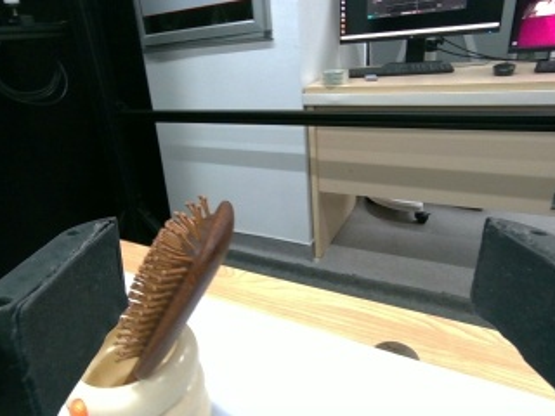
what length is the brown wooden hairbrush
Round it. It comes to about 11 cm.
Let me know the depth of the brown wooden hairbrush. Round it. I'd estimate 22 cm.
